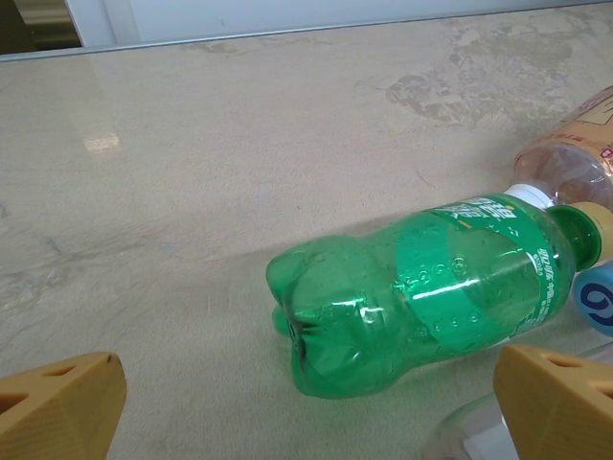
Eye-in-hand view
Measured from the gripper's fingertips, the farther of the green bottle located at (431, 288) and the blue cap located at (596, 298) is the blue cap.
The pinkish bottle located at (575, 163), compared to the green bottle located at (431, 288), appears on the right side in the image.
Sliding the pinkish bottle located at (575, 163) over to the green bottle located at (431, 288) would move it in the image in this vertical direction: down.
